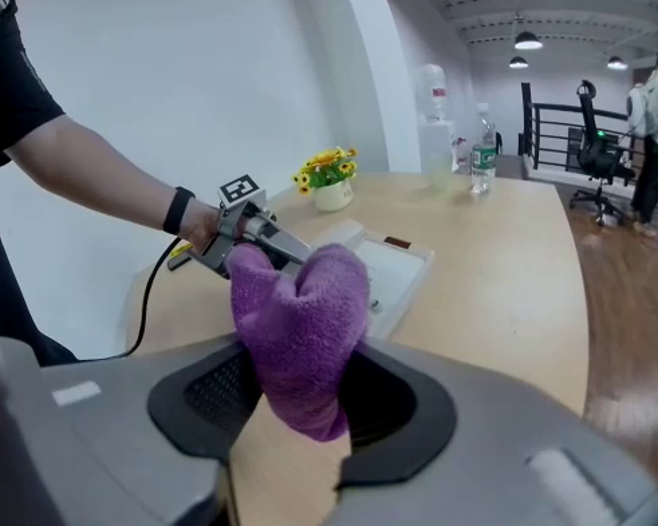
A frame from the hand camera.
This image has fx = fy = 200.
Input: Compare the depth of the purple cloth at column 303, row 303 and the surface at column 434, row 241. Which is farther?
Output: the surface at column 434, row 241
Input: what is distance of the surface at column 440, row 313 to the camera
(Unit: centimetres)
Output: 26.1 cm
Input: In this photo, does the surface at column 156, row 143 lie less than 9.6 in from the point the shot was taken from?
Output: no
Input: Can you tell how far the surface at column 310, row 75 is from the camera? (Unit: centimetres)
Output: 81.8 cm
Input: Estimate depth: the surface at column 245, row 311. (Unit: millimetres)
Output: 85 mm
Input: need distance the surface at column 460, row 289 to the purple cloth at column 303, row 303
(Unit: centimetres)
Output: 29.0 cm
